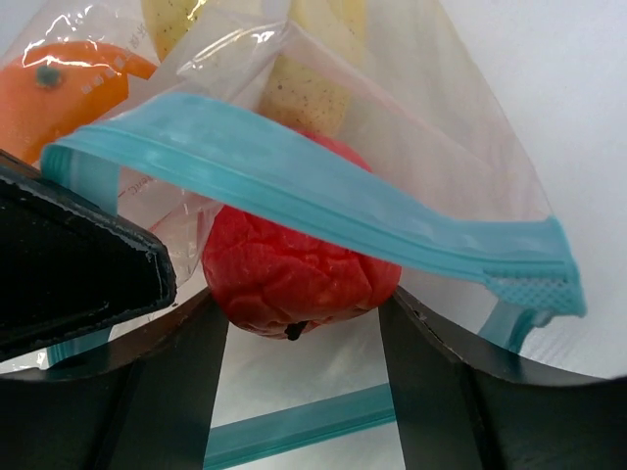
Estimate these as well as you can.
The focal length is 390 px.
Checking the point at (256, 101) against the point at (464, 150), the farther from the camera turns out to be the point at (464, 150).
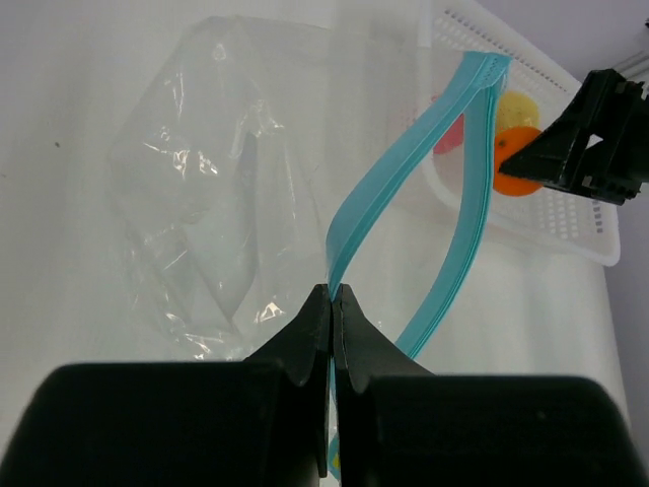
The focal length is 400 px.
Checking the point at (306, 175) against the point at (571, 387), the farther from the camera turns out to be the point at (306, 175).
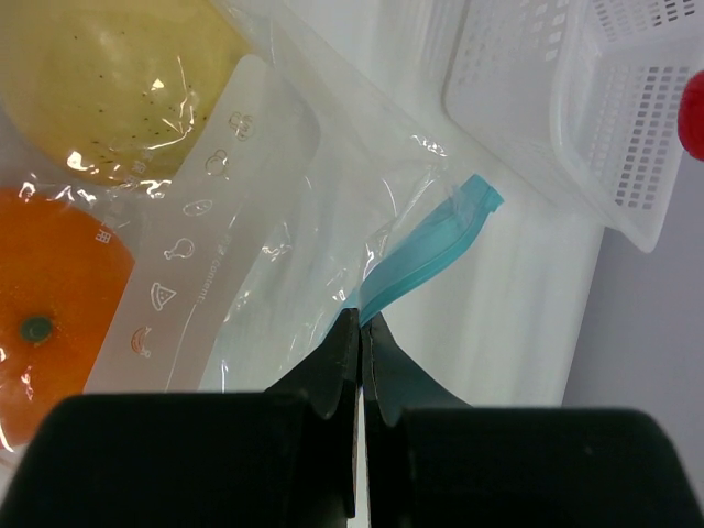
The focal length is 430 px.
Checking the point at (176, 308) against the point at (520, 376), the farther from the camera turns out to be the point at (520, 376).
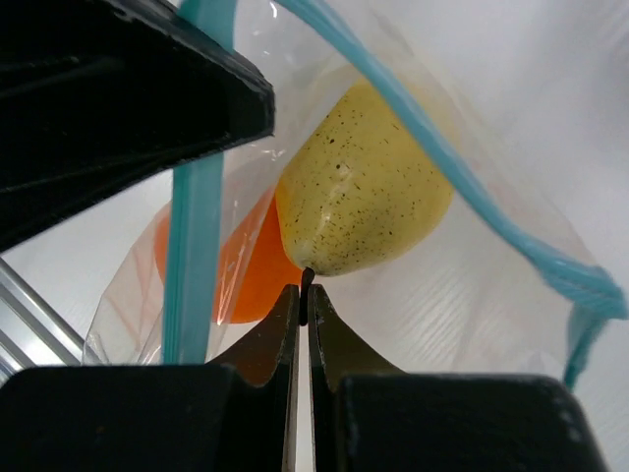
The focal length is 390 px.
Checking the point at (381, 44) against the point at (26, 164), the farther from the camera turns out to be the point at (381, 44).
